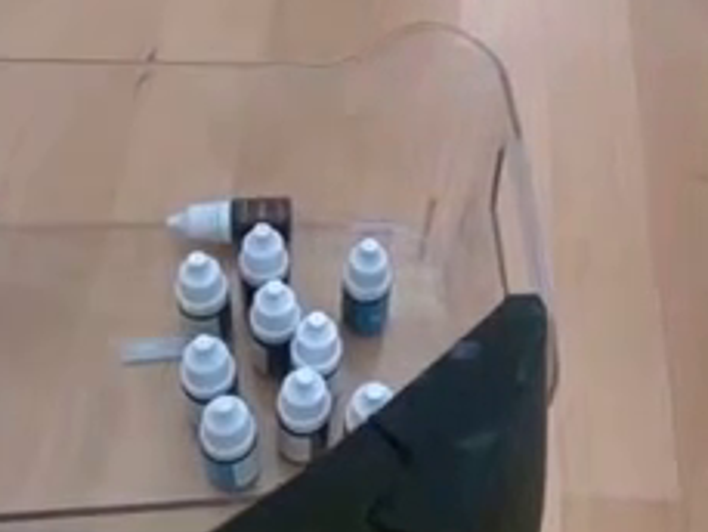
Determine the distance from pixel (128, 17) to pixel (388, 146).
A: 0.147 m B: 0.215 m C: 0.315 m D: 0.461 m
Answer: A: 0.147 m
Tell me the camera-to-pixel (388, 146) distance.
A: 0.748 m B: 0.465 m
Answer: B: 0.465 m
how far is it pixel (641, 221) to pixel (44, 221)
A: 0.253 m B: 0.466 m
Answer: A: 0.253 m
